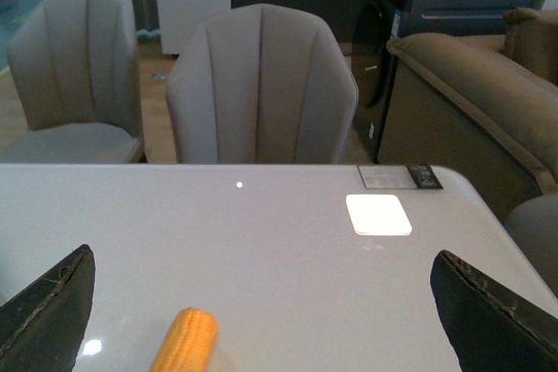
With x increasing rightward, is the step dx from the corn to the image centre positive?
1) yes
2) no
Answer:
1
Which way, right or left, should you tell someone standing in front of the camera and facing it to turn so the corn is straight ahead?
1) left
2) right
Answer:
2
